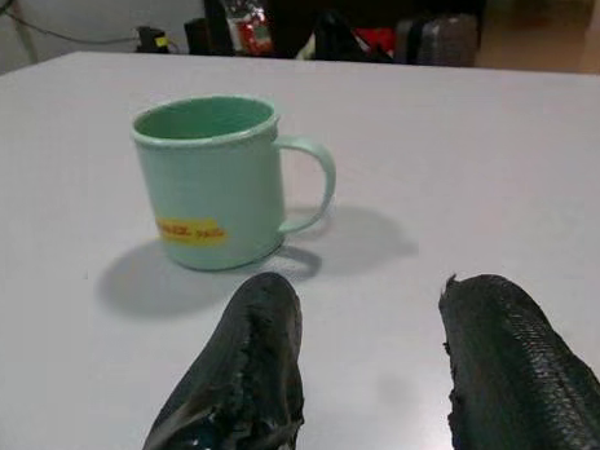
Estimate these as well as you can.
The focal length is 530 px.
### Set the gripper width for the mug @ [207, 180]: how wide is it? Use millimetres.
~94 mm

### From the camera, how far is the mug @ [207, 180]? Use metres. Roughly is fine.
~0.26 m

